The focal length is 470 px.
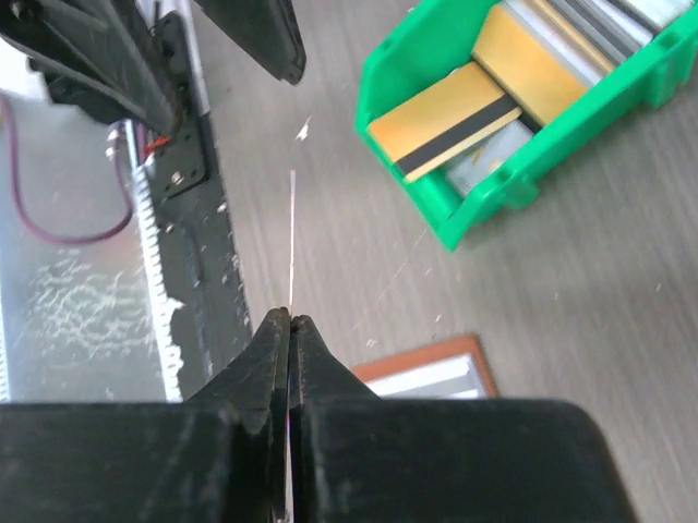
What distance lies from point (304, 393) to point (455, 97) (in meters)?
0.293

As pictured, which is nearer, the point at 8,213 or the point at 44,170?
the point at 44,170

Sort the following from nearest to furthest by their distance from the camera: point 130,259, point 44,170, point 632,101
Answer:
point 632,101 → point 130,259 → point 44,170

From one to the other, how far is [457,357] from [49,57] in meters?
0.288

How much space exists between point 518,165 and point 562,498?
9.59 inches

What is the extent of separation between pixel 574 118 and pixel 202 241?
0.343 meters

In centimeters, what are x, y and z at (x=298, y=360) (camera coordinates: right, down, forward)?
(-1.1, 2.2, 10.2)

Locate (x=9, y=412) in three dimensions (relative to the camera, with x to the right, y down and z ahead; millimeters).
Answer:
(-25, 11, 32)

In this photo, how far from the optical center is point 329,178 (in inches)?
15.75

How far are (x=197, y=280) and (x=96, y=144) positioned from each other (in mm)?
251

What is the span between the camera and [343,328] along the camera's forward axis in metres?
0.386

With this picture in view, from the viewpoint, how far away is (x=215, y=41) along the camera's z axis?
474 millimetres

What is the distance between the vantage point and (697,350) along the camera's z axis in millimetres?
281

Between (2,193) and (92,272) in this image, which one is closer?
(92,272)

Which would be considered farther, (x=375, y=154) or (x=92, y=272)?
(x=92, y=272)

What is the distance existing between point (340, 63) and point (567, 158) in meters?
0.197

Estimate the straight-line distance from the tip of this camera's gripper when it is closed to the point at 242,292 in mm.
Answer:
302

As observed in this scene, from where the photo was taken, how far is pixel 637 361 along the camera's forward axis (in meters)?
0.293

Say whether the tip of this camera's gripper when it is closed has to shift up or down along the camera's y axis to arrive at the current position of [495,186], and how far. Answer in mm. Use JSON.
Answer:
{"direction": "up", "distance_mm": 59}

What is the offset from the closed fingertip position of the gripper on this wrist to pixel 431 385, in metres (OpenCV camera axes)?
(0.076, 0.067, 0.189)

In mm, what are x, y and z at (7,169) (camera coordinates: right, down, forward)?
(-521, -141, 666)

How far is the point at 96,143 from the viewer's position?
1.831 ft

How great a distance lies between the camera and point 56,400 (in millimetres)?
568

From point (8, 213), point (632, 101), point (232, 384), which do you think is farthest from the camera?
point (8, 213)

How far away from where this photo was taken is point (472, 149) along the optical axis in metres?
0.328

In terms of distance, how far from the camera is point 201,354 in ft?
1.486

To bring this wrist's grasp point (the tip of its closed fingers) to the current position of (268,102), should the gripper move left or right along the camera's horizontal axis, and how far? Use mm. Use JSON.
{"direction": "left", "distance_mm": 57}
